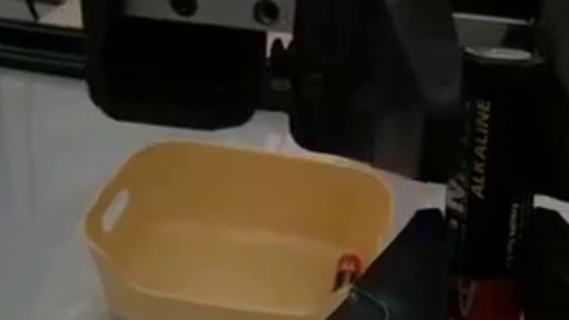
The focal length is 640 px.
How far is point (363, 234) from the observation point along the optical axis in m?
0.390

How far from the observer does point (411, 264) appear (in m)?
0.082

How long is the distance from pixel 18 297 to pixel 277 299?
5.42 inches

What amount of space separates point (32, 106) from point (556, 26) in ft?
1.660

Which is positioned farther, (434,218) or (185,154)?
(185,154)

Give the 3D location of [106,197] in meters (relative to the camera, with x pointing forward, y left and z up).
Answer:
(0.367, 0.091, -0.019)

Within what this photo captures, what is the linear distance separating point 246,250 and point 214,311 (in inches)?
3.36

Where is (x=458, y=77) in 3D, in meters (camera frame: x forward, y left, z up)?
(0.091, -0.026, 0.012)

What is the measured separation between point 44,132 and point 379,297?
0.483m

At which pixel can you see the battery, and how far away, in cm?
[485,199], 8.7 cm

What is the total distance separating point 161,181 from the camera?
0.409 m

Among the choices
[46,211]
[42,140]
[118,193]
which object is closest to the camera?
[118,193]

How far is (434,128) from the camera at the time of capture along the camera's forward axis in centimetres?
8.9

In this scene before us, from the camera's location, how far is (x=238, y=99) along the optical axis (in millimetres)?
155

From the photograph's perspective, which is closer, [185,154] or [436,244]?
[436,244]

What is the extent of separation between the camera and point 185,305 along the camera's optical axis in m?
0.332

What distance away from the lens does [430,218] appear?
9.9cm

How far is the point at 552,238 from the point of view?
0.086m
